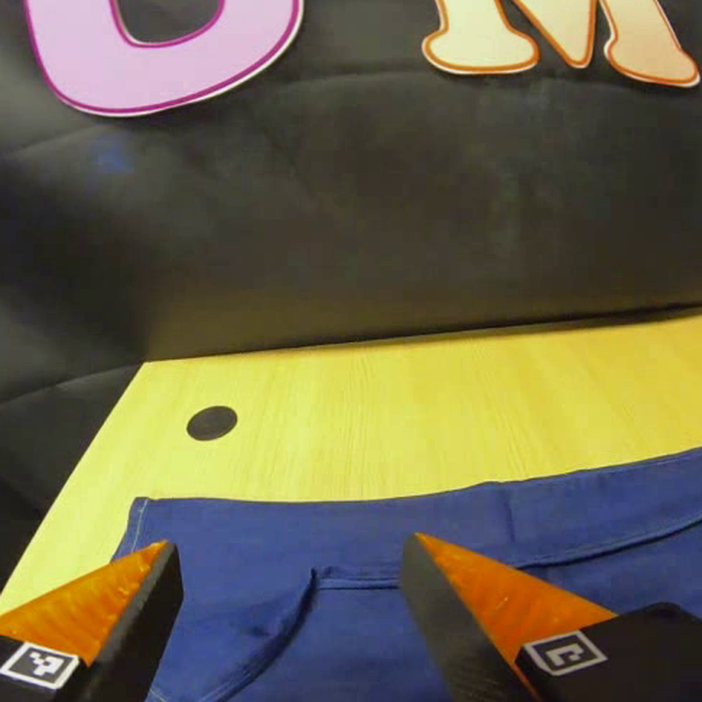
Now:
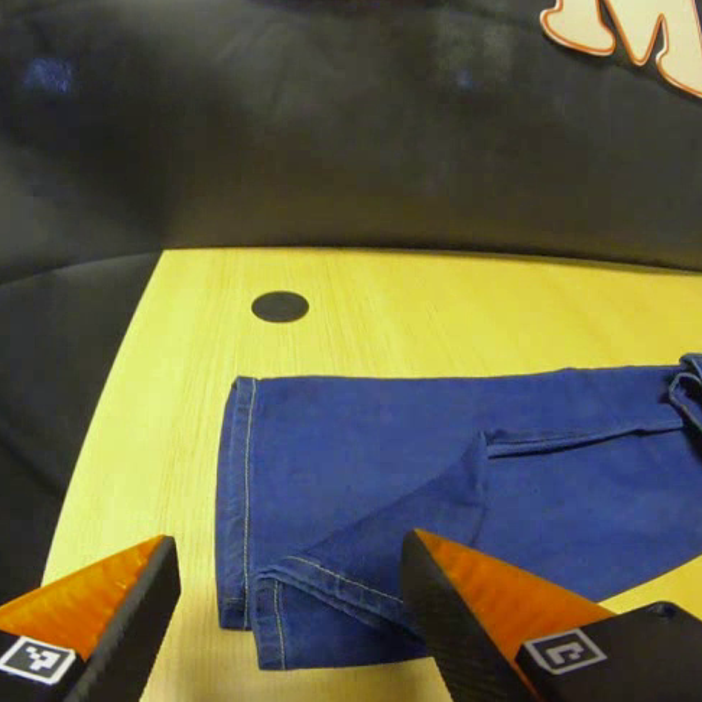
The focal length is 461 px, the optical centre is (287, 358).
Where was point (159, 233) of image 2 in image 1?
[137, 349]
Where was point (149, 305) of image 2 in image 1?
[111, 423]
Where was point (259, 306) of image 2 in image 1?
[193, 423]
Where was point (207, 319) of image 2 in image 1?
[148, 438]
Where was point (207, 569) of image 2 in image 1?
hidden
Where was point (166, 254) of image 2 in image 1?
[144, 368]
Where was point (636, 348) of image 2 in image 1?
[605, 431]
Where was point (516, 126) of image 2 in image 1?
[438, 190]
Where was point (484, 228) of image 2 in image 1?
[441, 308]
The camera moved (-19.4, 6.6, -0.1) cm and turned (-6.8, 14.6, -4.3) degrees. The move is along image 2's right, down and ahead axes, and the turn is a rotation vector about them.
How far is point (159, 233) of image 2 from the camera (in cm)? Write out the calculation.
In image 1: (137, 349)
Lens distortion: too large to triangulate
Depth by eye ≈ 49.4 cm
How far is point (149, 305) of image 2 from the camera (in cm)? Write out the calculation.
In image 1: (111, 423)
Lens distortion: too large to triangulate
Depth by eye ≈ 46.1 cm
